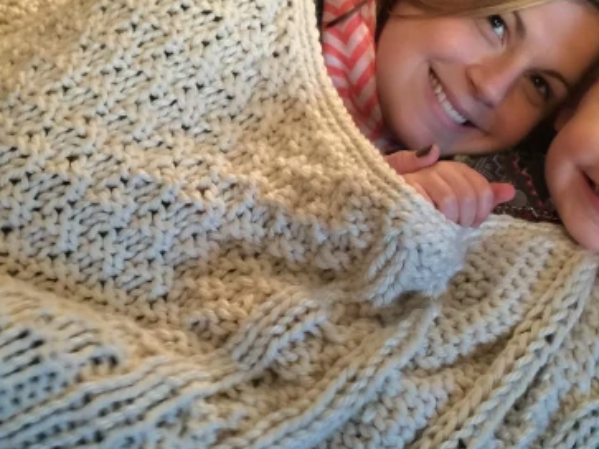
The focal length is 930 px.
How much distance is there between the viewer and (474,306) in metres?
0.90

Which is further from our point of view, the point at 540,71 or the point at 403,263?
the point at 540,71

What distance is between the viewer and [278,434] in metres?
0.81

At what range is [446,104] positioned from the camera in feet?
3.48

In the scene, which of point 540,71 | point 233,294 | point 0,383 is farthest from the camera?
point 540,71

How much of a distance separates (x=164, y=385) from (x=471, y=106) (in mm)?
479

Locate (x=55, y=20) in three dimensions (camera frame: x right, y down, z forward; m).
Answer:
(-0.25, -0.21, 0.93)

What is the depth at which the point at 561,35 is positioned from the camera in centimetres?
105

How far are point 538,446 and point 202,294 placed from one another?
332mm

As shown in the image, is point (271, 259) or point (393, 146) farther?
point (393, 146)

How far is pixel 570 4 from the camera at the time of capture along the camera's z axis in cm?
105

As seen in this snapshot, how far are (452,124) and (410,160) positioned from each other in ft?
0.35

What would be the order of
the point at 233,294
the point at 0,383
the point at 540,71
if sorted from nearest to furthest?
the point at 0,383
the point at 233,294
the point at 540,71

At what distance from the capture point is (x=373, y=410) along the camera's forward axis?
839 mm

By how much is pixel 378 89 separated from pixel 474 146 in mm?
131

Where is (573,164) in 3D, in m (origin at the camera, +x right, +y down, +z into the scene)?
(0.29, -0.06, 0.99)

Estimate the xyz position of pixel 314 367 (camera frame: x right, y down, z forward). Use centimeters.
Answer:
(1, 13, 84)

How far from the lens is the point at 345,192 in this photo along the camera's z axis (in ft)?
2.80

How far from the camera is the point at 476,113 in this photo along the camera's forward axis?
1.05m

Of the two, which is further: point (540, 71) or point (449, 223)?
point (540, 71)

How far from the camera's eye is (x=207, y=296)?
876 mm

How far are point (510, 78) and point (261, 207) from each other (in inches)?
13.2

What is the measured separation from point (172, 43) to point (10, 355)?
0.35 metres
